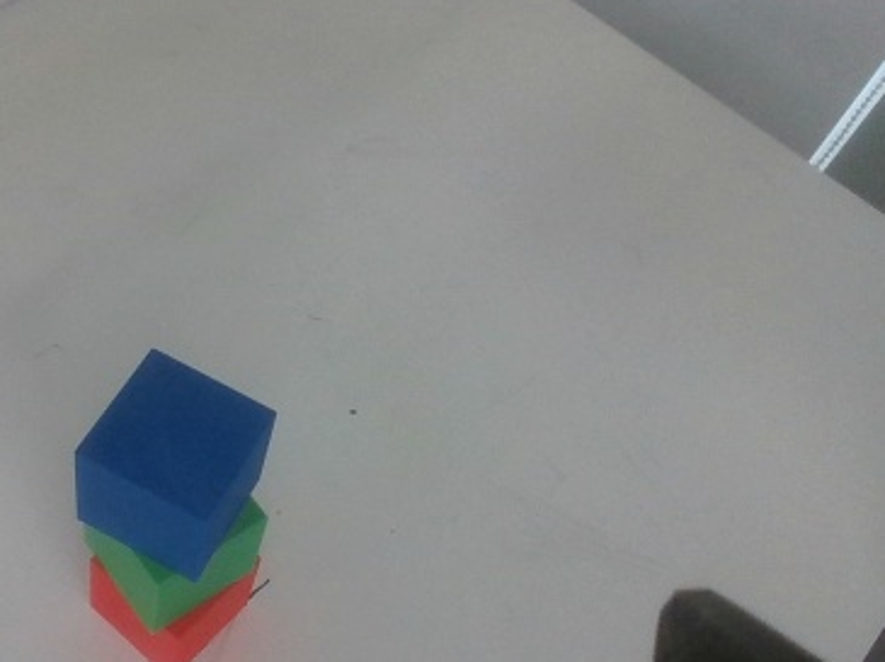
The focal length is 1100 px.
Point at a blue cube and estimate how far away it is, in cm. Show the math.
Location: (170, 454)
Edges: (126, 542), (213, 380)
Size in pixels = √((213 − 126)² + (542 − 380)²) = 184 px
Real size ≈ 6.7 cm
Distance = focal length × real size / size in pixels = 1100 × 6.7 / 184 = 40.1 cm
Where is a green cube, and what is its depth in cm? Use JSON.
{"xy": [158, 590], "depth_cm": 40.8}
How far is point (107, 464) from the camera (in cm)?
36.5
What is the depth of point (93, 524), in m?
0.41
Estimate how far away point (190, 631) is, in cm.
45.2
